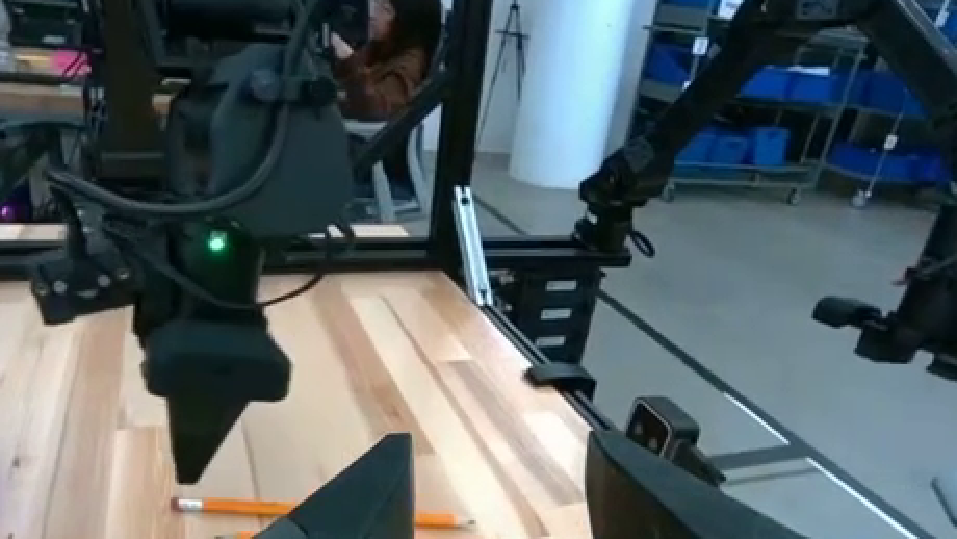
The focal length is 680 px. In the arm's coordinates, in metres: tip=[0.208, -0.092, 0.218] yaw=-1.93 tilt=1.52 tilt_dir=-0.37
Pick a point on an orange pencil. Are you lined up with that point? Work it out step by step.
Orange pencil: at (240, 506)
Spot straight below the gripper: below the picture
Offset right in the picture ≈ -0.115 m
Offset up in the picture ≈ 0.257 m
Picture right, in the arm's axes = (cos(yaw), sin(yaw)) = (cos(-1.93), sin(-1.93)) = (-0.352, -0.936)
Picture up, in the arm's axes = (-sin(yaw), cos(yaw)) = (0.936, -0.352)
Move = offset right · picture right + offset up · picture up = -0.115 · (-0.352, -0.936) + 0.257 · (0.936, -0.352) = (0.281, 0.017) m
Target = tip + move = (0.208, -0.092) + (0.281, 0.017) = (0.489, -0.075) m
Distance to move = √(0.281² + 0.017²) = 0.282 m
Lined up (within 0.02 m)? 0.282 ≥ 0.02, so no
